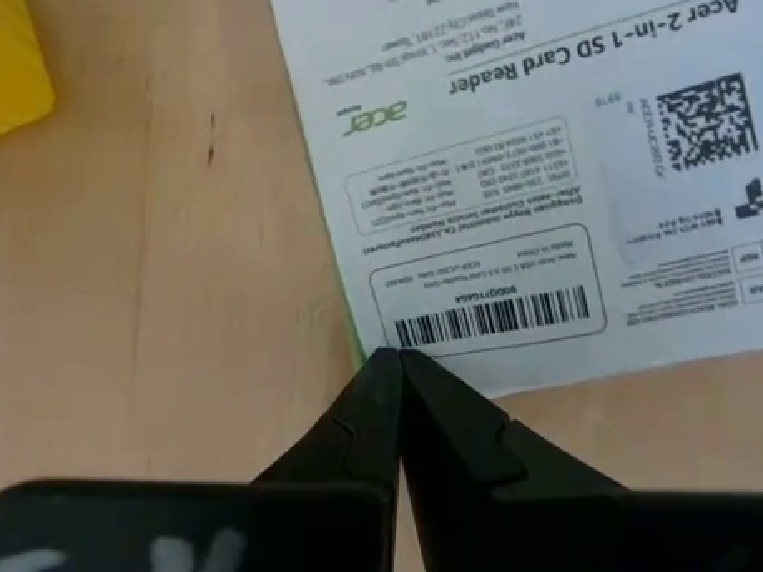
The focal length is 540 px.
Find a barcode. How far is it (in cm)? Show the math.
Location: (557, 306)
Opposite edges: (399, 335), (587, 302)
Apparent size = √((587 − 399)² + (335 − 302)²) = 191 px
True size ≈ 3.2 cm
Distance = focal length × true size ÷ apparent size = 540 × 3.2 ÷ 191 = 9.0 cm
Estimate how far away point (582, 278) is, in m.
0.090
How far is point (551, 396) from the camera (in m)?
0.114
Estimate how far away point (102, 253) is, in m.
0.129
